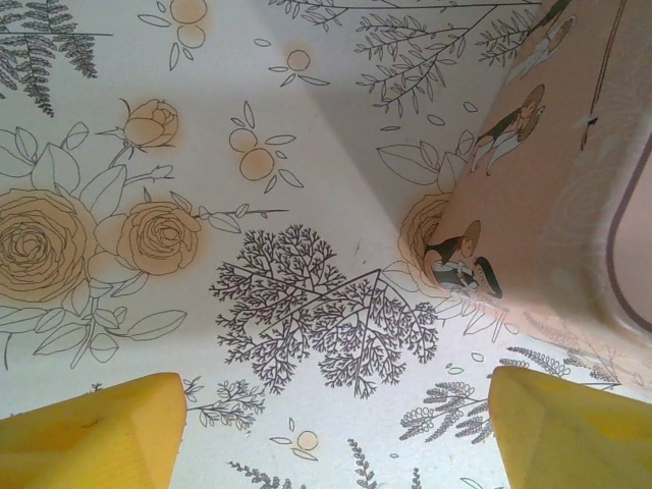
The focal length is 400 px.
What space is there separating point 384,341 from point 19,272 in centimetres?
12.9

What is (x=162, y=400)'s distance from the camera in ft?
0.274

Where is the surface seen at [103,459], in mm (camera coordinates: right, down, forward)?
(-37, 35, 63)

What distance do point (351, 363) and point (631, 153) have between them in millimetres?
108

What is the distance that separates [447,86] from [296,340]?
114 mm

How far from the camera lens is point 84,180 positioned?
0.445 ft

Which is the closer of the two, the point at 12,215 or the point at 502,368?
the point at 502,368

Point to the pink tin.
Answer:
(571, 182)

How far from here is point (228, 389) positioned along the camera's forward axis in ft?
0.461

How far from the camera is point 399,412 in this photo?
149 millimetres

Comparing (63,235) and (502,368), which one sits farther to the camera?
(63,235)

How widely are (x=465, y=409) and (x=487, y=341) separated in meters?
0.027

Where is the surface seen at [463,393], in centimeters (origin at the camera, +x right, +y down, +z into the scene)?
(5.2, 5.8, 15.3)

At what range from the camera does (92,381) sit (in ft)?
0.440

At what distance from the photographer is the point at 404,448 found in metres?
0.149

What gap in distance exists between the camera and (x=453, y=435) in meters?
0.152

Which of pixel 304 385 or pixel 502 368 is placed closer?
pixel 502 368

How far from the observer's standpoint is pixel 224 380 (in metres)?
0.140
